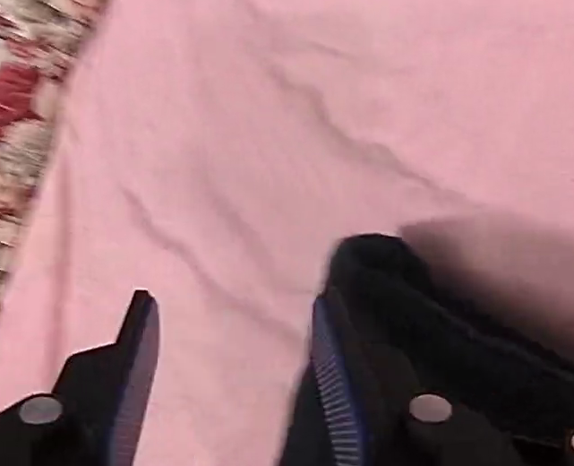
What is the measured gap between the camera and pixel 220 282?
282 millimetres

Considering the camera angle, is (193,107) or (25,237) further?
(25,237)

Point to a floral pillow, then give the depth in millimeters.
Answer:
(12, 48), 447 millimeters

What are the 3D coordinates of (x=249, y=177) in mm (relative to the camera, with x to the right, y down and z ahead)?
(-20, -29, 286)

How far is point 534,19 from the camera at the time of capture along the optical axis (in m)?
0.184

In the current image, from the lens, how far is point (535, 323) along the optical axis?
16.6 centimetres

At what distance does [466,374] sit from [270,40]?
0.216m

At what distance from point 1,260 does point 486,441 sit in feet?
1.699

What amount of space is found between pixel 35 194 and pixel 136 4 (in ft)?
0.693

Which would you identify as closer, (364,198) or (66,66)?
(364,198)

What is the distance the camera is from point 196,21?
35.7 cm

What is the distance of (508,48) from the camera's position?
7.53 inches

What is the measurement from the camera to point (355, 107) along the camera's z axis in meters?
0.243

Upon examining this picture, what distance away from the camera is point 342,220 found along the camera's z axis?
23.4cm

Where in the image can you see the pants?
(559, 434)

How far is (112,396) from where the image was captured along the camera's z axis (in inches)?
3.35

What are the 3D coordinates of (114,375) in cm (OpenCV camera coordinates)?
(-2.9, 2.5, 9.0)

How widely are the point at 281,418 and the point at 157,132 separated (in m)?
0.221

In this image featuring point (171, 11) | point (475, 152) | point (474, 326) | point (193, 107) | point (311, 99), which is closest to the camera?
point (474, 326)
